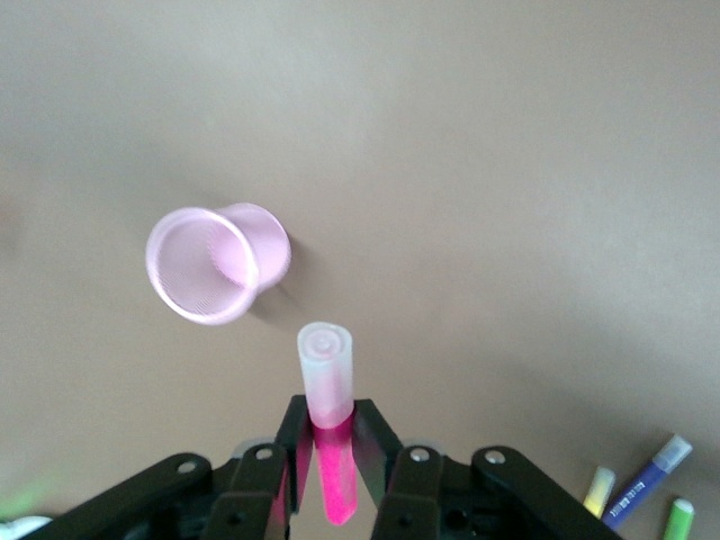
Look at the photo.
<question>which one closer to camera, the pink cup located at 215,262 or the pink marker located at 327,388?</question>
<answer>The pink marker</answer>
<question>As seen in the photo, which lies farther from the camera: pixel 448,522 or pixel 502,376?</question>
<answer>Pixel 502,376</answer>
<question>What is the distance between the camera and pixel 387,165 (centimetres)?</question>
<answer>40 centimeters</answer>
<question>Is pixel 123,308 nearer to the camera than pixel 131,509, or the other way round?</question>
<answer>Pixel 131,509</answer>
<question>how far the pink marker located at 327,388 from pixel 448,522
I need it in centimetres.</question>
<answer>5 centimeters</answer>
